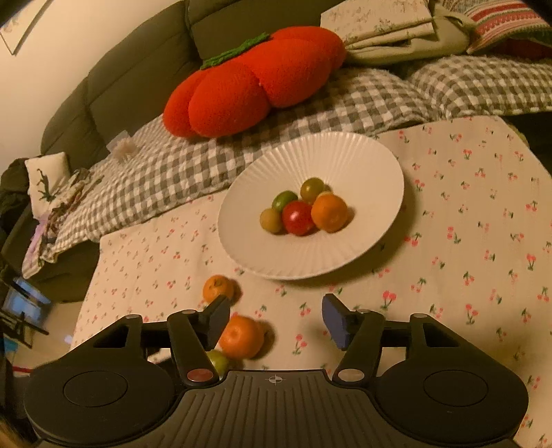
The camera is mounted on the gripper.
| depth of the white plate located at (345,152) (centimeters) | 29.6 |
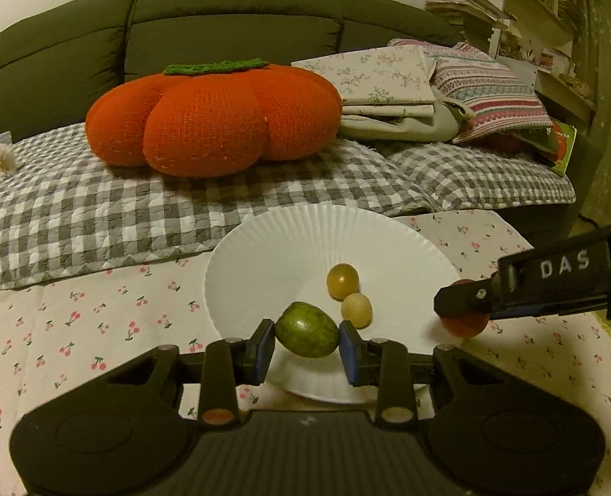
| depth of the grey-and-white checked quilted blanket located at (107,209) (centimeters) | 26.8 |
